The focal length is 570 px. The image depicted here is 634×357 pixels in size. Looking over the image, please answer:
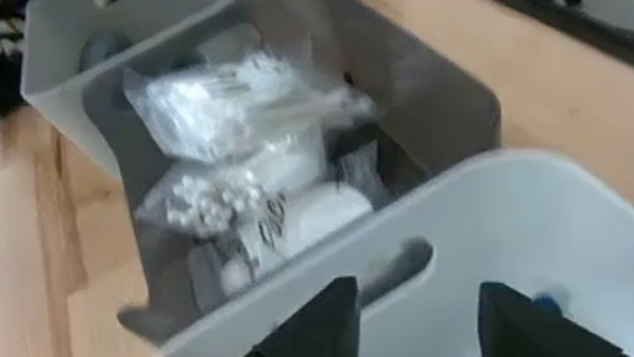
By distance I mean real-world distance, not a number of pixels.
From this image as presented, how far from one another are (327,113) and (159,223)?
9.2cm

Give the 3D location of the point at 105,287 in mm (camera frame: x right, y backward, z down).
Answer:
(-113, -317, 59)

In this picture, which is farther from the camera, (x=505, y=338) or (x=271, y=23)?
(x=271, y=23)

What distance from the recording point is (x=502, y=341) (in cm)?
8.8

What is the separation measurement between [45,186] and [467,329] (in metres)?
0.33

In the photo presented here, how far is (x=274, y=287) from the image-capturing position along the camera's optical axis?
163 millimetres

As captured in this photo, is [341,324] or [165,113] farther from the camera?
[165,113]

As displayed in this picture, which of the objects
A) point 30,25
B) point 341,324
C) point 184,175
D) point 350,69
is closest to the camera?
point 341,324

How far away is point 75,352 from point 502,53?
0.28 m

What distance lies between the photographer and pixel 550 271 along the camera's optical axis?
0.594 feet

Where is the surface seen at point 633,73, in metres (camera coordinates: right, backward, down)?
(0.164, -0.285, -0.055)

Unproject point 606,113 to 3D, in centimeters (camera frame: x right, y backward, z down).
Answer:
(14.3, -27.2, -3.2)

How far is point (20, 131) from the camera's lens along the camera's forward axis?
0.50 metres

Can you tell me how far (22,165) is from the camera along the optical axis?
0.45m

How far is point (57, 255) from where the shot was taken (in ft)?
1.16

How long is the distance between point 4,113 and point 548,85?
1.523ft

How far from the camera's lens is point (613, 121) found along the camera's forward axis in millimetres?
267

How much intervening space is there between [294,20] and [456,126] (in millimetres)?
147

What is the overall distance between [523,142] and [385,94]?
2.90 inches

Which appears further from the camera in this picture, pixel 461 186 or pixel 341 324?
pixel 461 186

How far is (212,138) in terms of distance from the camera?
0.843 ft

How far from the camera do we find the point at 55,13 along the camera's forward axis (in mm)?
455

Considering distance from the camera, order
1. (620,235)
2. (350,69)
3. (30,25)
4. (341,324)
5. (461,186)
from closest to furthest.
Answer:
(341,324)
(620,235)
(461,186)
(350,69)
(30,25)
